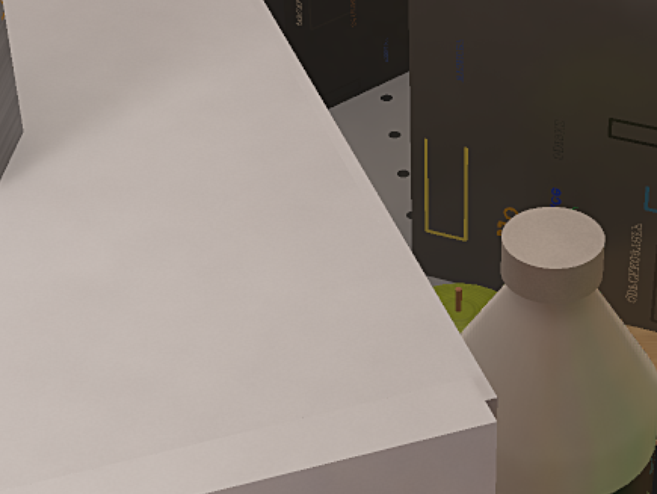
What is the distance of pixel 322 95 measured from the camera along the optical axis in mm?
934

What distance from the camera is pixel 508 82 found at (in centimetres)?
75.1

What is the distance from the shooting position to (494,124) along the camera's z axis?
766mm

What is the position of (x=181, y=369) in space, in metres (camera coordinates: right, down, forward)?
(-0.037, 0.031, 0.469)

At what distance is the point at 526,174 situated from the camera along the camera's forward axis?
30.50 inches

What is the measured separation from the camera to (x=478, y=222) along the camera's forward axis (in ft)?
2.63

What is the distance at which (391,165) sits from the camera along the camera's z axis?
901 mm

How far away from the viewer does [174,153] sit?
1.790ft

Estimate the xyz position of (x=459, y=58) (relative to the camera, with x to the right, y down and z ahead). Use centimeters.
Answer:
(5.3, -7.7, 75.4)

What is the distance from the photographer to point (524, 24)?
73.2 cm

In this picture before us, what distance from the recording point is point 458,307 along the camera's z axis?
700mm
